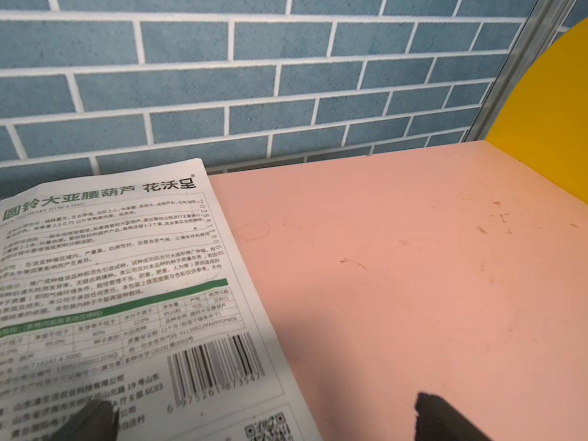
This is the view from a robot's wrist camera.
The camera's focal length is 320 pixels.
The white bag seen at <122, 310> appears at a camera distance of 12.8 cm.
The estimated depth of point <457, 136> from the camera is 62.2 cm.
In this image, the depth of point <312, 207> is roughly 20.4 cm.
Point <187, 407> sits 10.7 cm from the camera.
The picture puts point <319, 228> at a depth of 19.2 cm.
